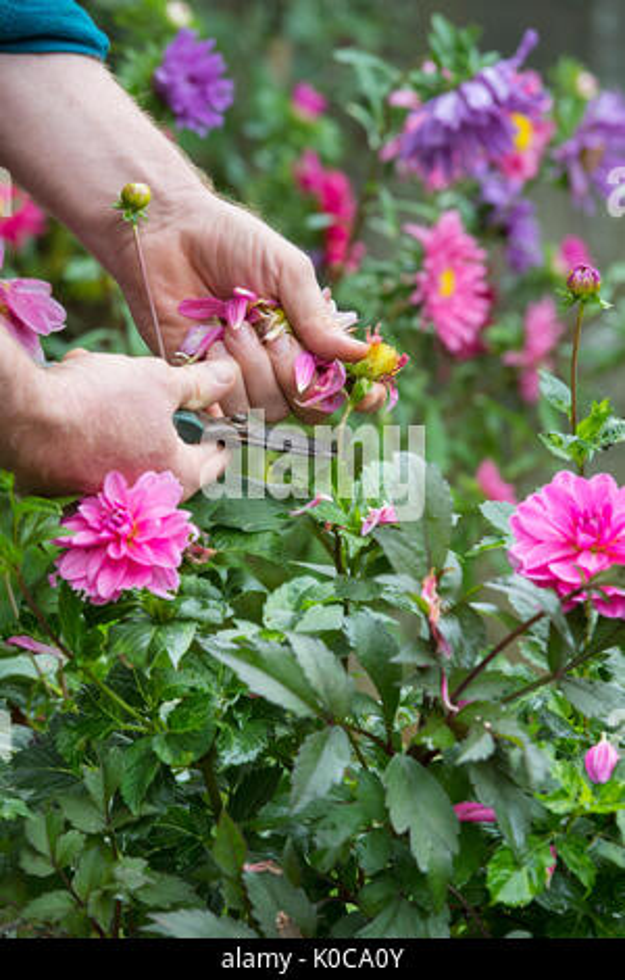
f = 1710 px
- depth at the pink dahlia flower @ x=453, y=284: 122.9 cm
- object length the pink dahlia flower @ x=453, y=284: 10.2 cm
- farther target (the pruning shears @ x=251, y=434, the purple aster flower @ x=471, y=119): the purple aster flower
